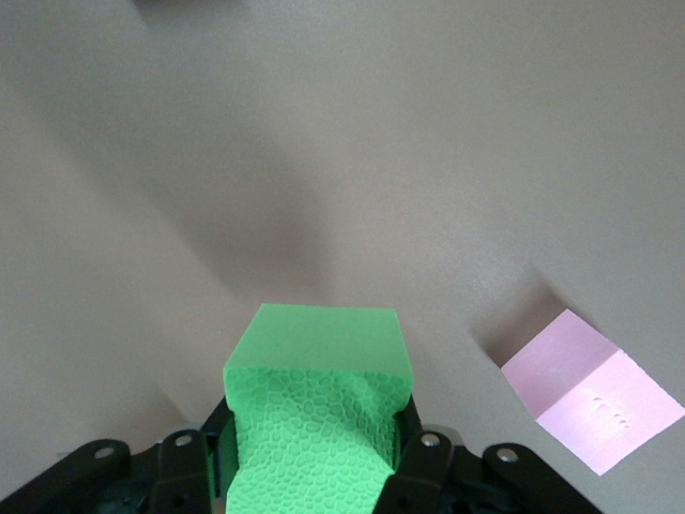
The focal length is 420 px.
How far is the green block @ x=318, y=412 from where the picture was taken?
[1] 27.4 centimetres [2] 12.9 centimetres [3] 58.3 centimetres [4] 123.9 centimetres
2
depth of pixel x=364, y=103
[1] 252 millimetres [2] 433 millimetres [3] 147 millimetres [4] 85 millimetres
1
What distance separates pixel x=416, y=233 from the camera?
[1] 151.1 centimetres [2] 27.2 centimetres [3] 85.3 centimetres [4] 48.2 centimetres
2
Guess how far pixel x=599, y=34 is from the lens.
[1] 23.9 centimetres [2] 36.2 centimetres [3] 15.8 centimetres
1
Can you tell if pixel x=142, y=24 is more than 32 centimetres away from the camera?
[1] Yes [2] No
2
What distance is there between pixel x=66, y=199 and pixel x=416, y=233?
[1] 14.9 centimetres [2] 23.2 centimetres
2
